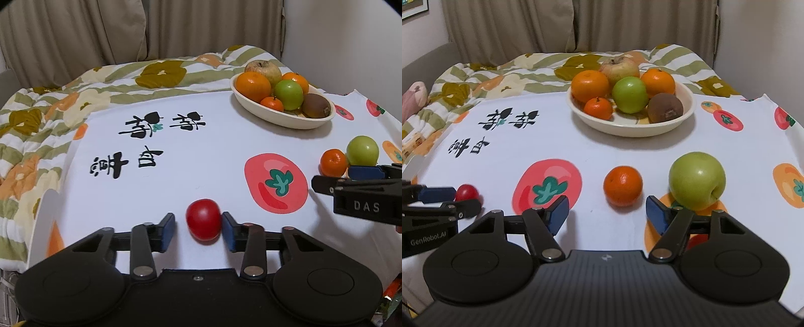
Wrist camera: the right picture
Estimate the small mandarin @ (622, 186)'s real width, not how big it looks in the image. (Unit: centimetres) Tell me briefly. About 3.5 cm.
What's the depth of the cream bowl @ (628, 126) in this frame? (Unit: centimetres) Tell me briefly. Depth: 20.4 cm.
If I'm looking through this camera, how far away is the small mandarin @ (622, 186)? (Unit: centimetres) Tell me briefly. 15.6 cm or so.
